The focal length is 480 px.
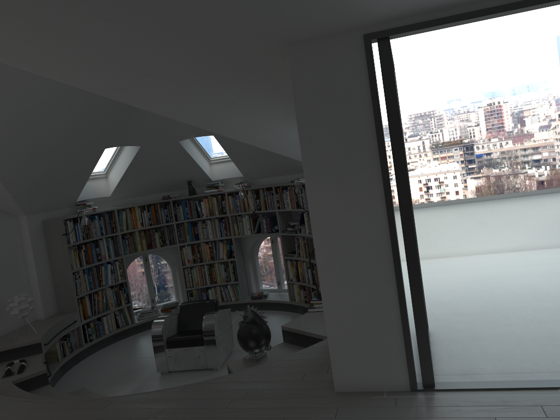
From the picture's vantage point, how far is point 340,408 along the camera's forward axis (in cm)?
321

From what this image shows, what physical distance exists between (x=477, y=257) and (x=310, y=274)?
2.37 metres

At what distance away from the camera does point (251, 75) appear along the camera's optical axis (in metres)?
3.64

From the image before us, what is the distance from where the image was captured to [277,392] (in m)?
3.55

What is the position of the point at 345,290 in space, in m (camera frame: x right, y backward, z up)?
(0.46, -3.35, -0.65)

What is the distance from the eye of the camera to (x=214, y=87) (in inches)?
149

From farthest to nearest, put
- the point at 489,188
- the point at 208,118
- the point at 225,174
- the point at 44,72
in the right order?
the point at 489,188, the point at 225,174, the point at 208,118, the point at 44,72

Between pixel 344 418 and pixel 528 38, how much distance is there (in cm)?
1750

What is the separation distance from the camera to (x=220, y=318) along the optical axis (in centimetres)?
608

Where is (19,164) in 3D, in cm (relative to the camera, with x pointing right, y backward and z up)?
(-294, -548, 35)

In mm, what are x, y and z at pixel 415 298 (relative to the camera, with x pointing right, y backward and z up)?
(910, -3258, -695)

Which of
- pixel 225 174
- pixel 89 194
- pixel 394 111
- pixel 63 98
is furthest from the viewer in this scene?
pixel 225 174

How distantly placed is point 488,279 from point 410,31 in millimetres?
3595

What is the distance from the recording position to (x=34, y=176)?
19.5 ft

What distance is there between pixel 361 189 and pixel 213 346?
3452 millimetres

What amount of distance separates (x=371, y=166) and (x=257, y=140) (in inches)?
68.0

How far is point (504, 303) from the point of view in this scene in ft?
15.5

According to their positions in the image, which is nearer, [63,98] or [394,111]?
[394,111]

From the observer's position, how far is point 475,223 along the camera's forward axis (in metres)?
6.80

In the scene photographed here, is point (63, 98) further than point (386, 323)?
Yes

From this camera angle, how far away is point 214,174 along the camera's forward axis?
27.3 feet

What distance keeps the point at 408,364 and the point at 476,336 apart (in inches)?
42.6

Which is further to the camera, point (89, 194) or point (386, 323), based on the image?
point (89, 194)
